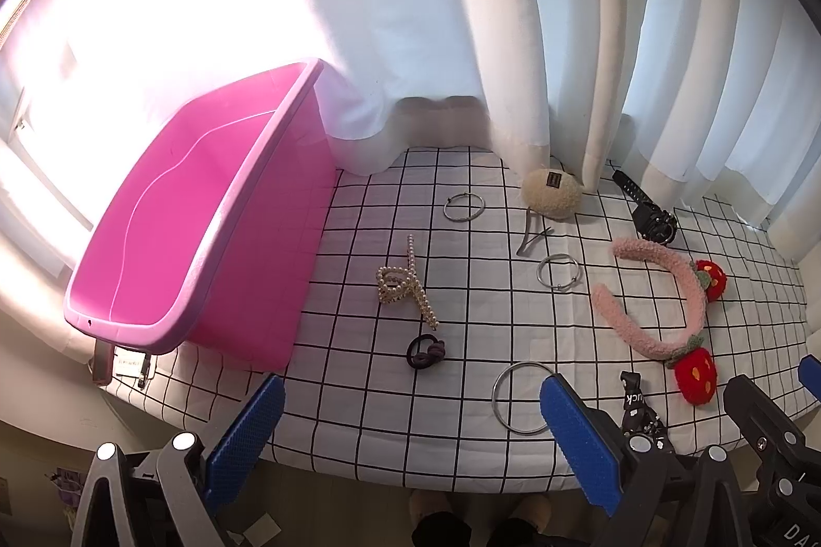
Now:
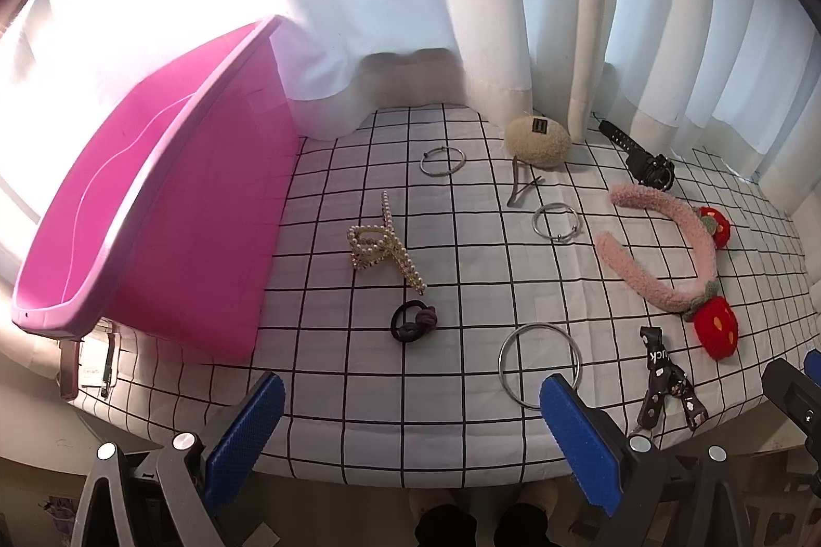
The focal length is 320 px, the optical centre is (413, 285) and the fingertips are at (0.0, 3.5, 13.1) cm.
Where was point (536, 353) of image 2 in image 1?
[525, 387]
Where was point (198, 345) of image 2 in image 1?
[238, 354]
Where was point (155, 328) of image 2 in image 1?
[204, 341]
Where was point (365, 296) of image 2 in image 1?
[387, 326]
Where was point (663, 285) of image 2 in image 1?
[648, 336]
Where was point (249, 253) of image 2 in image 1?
[289, 277]
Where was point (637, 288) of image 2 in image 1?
[624, 336]
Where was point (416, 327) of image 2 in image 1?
[427, 356]
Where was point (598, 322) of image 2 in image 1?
[583, 364]
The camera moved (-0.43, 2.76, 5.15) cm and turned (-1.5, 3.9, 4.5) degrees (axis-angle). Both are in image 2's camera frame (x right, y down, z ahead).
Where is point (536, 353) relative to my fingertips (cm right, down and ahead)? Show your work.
Same point in image 1: (525, 387)
Lens distortion: too large to triangulate
Depth by eye ≈ 24.4 cm
Right of the camera ≈ 10.0 cm
Down from the camera ≈ 5.6 cm
From the fingertips = (right, down, depth) - fingertips = (10.0, 5.6, 24.4) - (0.0, 3.5, 13.1) = (10.0, 2.1, 11.3) cm
Would closing now pinch that exact spot? no
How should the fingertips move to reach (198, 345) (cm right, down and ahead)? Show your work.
Same point in image 1: (238, 354)
Lens distortion: too large to triangulate
Depth by eye ≈ 19.3 cm
Right of the camera ≈ -15.7 cm
Down from the camera ≈ 4.4 cm
From the fingertips = (right, down, depth) - fingertips = (-15.7, 4.4, 19.3) - (0.0, 3.5, 13.1) = (-15.7, 0.9, 6.2) cm
Would closing now pinch that exact spot? no
